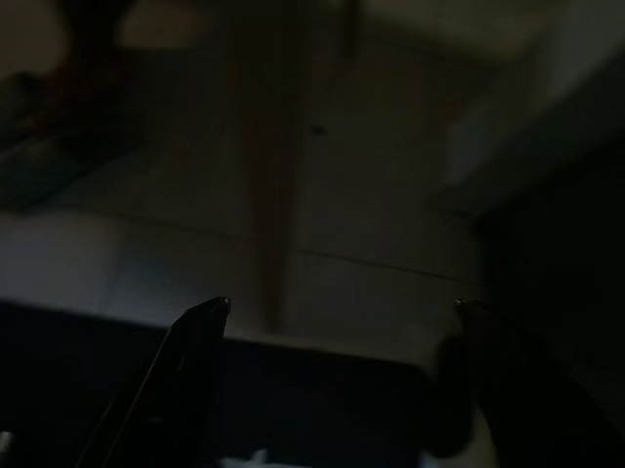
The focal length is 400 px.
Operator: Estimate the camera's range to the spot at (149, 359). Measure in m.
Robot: The camera sees the spot at (149, 359) at a depth of 0.082 m.
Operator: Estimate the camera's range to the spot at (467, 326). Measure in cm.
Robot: The camera sees the spot at (467, 326) at a depth of 10.4 cm.
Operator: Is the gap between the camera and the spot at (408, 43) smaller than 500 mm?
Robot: nope
